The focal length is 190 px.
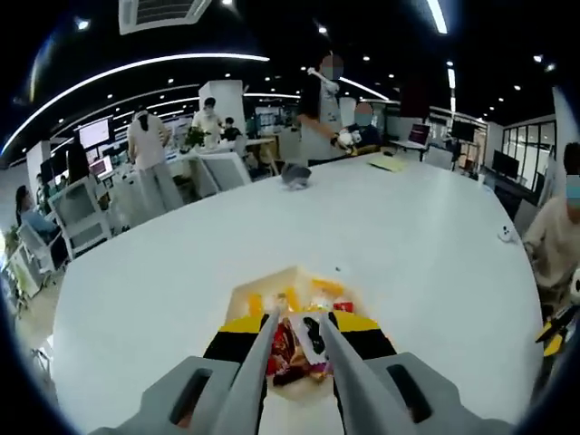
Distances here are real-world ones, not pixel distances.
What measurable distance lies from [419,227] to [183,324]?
0.607m

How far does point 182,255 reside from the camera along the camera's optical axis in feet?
1.317

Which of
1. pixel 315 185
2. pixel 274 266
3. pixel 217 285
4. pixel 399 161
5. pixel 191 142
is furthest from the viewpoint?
pixel 191 142

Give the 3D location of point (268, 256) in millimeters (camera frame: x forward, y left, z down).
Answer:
(401, 55, 68)

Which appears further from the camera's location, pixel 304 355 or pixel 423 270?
pixel 423 270

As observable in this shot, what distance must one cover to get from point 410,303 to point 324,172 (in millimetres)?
794

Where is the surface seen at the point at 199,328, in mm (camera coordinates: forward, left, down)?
(242, 149, 164)

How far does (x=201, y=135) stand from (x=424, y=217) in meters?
2.880

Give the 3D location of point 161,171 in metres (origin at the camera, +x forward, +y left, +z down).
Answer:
(1.609, 1.391, -0.545)

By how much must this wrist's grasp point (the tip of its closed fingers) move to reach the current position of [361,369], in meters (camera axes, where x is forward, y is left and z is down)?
(-0.076, -0.025, -0.001)

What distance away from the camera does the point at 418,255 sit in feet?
1.225

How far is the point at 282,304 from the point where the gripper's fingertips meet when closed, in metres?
0.152

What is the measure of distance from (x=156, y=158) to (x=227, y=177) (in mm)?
1241

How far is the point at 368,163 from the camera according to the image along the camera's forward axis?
3.837 feet

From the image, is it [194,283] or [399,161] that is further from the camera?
[399,161]

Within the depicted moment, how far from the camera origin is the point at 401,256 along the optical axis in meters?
0.378

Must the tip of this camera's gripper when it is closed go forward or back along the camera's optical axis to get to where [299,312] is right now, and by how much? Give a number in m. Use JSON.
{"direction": "forward", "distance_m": 0.122}

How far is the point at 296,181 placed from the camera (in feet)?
2.344

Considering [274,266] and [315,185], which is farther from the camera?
[315,185]

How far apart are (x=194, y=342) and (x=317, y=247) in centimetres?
31.0

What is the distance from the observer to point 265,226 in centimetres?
50.9

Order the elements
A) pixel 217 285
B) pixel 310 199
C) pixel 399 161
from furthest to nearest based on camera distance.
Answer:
1. pixel 399 161
2. pixel 310 199
3. pixel 217 285

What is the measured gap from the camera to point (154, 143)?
142.3 centimetres

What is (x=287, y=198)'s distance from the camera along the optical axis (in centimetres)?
66.2

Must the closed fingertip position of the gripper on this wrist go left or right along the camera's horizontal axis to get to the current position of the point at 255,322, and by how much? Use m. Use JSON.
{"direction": "left", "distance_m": 0.018}

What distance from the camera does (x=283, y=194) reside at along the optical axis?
0.703 metres

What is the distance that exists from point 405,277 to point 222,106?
5.368 meters
